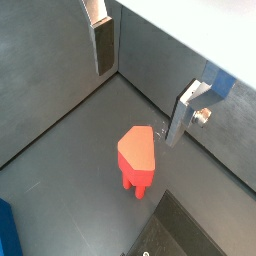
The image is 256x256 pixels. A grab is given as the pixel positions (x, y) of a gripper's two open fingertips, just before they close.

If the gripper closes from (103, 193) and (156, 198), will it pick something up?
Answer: No

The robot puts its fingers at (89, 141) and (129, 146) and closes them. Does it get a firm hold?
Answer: No

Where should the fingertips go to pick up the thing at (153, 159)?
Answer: [[111, 157], [159, 163]]

